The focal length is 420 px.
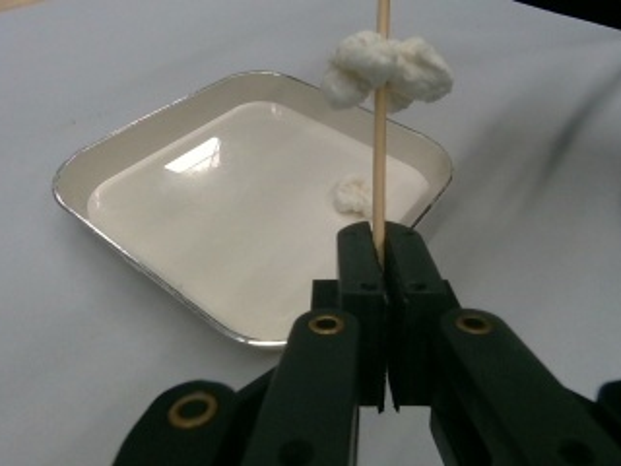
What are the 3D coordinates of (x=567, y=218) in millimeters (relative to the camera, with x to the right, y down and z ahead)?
(136, -8, 215)

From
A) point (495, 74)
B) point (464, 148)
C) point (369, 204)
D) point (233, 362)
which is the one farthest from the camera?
point (495, 74)

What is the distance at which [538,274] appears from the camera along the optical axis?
0.620 ft

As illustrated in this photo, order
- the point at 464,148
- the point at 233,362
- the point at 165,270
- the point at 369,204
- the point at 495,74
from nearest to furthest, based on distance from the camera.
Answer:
the point at 233,362 → the point at 165,270 → the point at 369,204 → the point at 464,148 → the point at 495,74

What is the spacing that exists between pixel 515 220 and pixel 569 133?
0.348 ft

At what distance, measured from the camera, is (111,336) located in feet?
0.53

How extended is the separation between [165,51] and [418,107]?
0.19m

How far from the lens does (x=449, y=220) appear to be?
211 mm

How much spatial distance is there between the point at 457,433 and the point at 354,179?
15.8cm

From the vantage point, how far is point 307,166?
0.762 ft

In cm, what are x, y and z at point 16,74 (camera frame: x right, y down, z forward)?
(-19.4, -10.5, 28.7)

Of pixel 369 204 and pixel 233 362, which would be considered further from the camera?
pixel 369 204

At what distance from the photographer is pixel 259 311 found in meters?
0.17

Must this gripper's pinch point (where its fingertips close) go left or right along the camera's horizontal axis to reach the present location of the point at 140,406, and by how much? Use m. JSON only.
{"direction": "left", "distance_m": 0.073}

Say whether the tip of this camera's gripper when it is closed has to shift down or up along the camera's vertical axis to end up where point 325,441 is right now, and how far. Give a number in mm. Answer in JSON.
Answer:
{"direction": "down", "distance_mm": 17}

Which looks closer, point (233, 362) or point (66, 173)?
point (233, 362)

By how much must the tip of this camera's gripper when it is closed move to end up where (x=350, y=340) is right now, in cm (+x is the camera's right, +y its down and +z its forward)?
(-0.9, 1.0, -4.6)

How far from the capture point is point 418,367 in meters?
0.08

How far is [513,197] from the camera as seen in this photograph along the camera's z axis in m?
0.23

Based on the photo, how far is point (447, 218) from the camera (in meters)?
0.21

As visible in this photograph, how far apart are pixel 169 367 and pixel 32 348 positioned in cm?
5.2

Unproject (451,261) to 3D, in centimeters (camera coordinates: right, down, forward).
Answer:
(6.6, 1.3, 19.3)

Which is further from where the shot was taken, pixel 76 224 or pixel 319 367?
pixel 76 224

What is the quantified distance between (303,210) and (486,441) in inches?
6.38

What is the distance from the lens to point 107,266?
0.18 metres

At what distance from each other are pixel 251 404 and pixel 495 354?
38mm

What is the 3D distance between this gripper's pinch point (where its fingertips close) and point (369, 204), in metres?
0.09
